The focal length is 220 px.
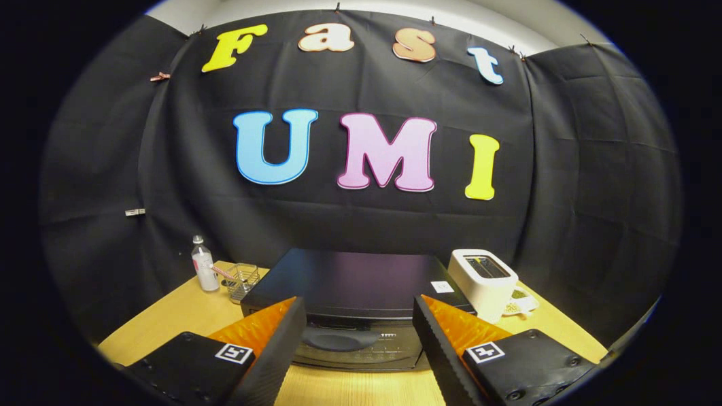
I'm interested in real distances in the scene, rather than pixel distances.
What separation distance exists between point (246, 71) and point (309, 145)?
0.512 meters

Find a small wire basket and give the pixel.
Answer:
[243, 280]

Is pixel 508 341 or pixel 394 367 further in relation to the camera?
pixel 394 367

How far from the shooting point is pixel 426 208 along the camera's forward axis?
0.852 meters

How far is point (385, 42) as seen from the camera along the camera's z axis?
2.423ft

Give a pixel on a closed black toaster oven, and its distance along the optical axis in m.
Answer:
(353, 288), 0.313 m

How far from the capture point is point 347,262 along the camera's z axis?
414 millimetres

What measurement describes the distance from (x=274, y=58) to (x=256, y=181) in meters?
0.627

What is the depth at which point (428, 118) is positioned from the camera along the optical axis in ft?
2.655

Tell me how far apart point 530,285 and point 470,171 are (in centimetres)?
76.7

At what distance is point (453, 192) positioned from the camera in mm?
854

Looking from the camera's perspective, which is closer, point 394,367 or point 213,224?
point 394,367

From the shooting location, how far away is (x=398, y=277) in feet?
1.167

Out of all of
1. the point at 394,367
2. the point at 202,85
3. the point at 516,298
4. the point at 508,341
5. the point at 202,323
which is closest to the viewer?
the point at 508,341

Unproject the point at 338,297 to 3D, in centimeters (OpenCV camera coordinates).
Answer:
(-3.2, 15.2, 28.6)

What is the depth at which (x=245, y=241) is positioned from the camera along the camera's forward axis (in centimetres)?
78.7

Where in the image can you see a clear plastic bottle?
[204,264]

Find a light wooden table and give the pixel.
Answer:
(353, 403)

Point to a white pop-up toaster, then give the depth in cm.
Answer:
(482, 281), 39.4 cm

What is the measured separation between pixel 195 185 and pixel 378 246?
79.9 centimetres

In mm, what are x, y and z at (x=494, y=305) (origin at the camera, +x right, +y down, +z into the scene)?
(311, 270, 395)

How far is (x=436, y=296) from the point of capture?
0.953 feet
